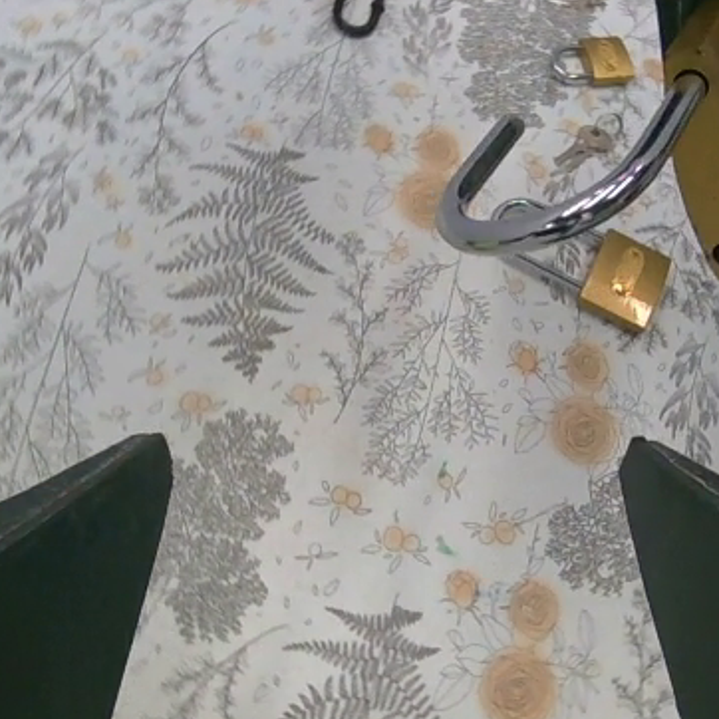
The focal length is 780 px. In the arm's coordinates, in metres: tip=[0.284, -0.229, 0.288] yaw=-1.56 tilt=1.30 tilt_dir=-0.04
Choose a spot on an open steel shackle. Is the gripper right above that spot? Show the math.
Open steel shackle: pixel (596, 205)
Spot straight below the gripper: (319, 610)
Error right in the picture ≈ 0.042 m
Error up in the picture ≈ 0.056 m
Picture right, in the arm's axes = (cos(yaw), sin(yaw)) = (cos(-1.56), sin(-1.56)) = (0.011, -1.000)
Picture up, in the arm's axes = (-sin(yaw), cos(yaw)) = (1.000, 0.011)
Move = error right * picture right + error up * picture up = 0.042 * (0.011, -1.000) + 0.056 * (1.000, 0.011) = (0.056, -0.041) m
New position = tip + move = (0.284, -0.229) + (0.056, -0.041) = (0.340, -0.270) m
Length of the move = sqrt(0.056^2 + (-0.041)^2) = 0.069 m
Lined up (within 0.02 m)? 0.069 >= 0.02, so no
